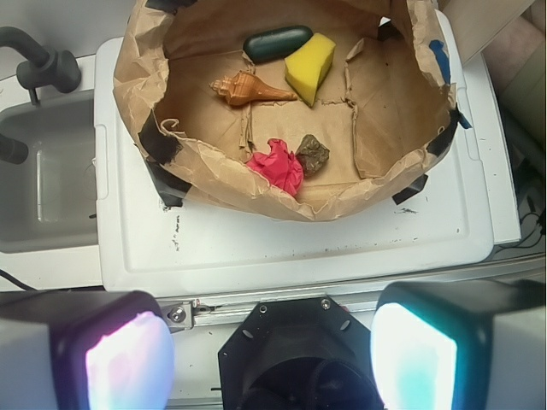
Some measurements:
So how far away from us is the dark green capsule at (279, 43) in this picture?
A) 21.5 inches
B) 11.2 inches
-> B) 11.2 inches
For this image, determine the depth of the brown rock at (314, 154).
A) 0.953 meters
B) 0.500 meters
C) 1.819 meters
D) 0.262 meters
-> D) 0.262 meters
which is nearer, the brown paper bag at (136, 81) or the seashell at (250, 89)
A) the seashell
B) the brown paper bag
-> B) the brown paper bag
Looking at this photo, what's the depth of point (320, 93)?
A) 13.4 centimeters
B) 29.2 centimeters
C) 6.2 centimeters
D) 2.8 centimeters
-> B) 29.2 centimeters
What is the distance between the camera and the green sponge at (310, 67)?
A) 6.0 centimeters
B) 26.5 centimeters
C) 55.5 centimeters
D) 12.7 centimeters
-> B) 26.5 centimeters
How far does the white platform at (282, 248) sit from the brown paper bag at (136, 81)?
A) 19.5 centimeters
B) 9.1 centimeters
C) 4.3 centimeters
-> A) 19.5 centimeters
